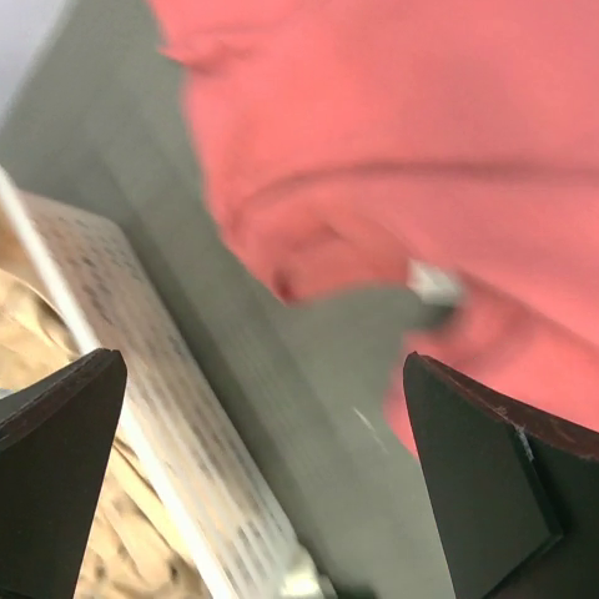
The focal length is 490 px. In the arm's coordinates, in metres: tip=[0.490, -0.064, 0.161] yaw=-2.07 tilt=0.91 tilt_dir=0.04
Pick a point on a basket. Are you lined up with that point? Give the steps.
Basket: at (236, 529)
Spot straight below the gripper: (409, 305)
Gap right in the picture: about -0.073 m
Gap up in the picture: about -0.127 m
Picture right, in the arm's axes = (cos(yaw), sin(yaw)) = (cos(-2.07), sin(-2.07)) = (-0.479, -0.878)
Picture up, in the arm's axes = (-sin(yaw), cos(yaw)) = (0.878, -0.479)
Move = gap right * picture right + gap up * picture up = -0.073 * (-0.479, -0.878) + (-0.127) * (0.878, -0.479) = (-0.077, 0.125) m
Target = tip + move = (0.490, -0.064) + (-0.077, 0.125) = (0.413, 0.061) m
Length of the move = sqrt((-0.077)^2 + 0.125^2) = 0.147 m
Lined up (within 0.02 m)? 0.147 >= 0.02, so no
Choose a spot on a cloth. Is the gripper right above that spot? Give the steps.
Cloth: at (477, 140)
Spot straight below the gripper: (409, 305)
Gap right in the picture: about 0.032 m
Gap up in the picture: about 0.085 m
Picture right, in the arm's axes = (cos(yaw), sin(yaw)) = (cos(-2.07), sin(-2.07)) = (-0.479, -0.878)
Picture up, in the arm's axes = (-sin(yaw), cos(yaw)) = (0.878, -0.479)
Move = gap right * picture right + gap up * picture up = 0.032 * (-0.479, -0.878) + 0.085 * (0.878, -0.479) = (0.059, -0.069) m
Target = tip + move = (0.490, -0.064) + (0.059, -0.069) = (0.549, -0.133) m
Length of the move = sqrt(0.059^2 + (-0.069)^2) = 0.091 m
Lined up (within 0.02 m)? 0.091 >= 0.02, so no
